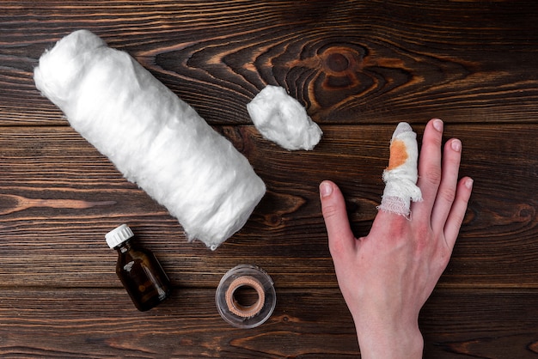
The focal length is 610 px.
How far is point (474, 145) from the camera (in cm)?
51.3
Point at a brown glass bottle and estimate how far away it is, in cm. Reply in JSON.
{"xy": [138, 270], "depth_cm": 50.4}
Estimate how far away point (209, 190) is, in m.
0.452
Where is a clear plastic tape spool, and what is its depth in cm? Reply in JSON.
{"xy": [242, 310], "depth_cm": 50.9}
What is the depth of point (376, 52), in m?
0.506
